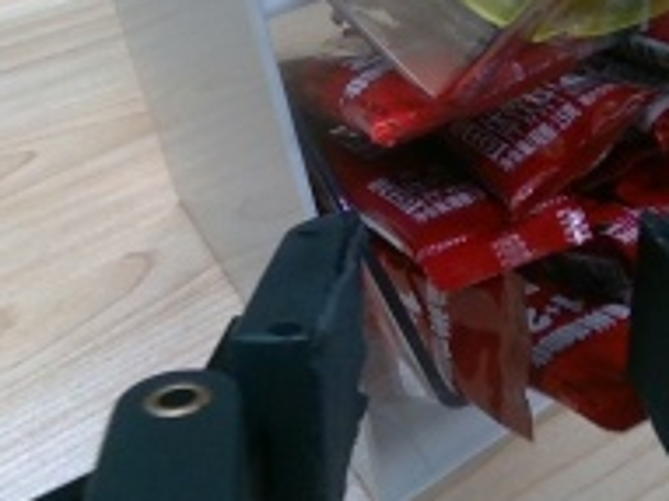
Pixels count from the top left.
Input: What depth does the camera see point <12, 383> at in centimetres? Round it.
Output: 22
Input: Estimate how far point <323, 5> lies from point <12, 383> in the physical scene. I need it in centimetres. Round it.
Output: 16
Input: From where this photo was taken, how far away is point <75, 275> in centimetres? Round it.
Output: 24
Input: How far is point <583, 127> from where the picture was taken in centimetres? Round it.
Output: 10
